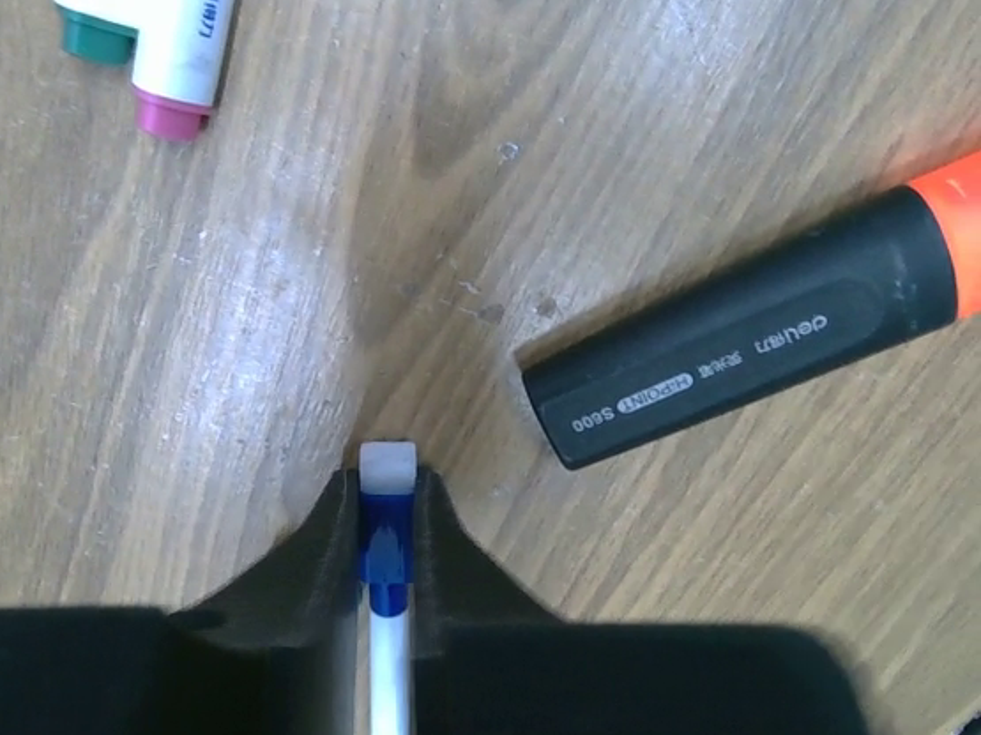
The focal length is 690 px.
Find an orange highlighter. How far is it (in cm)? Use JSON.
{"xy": [889, 269], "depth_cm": 11.5}
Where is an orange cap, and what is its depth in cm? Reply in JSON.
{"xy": [950, 189], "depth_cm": 11.3}
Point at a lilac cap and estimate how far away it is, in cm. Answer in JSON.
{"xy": [167, 119], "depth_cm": 11.2}
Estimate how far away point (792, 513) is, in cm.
15.5
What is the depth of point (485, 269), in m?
0.13
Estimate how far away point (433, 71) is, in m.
0.12
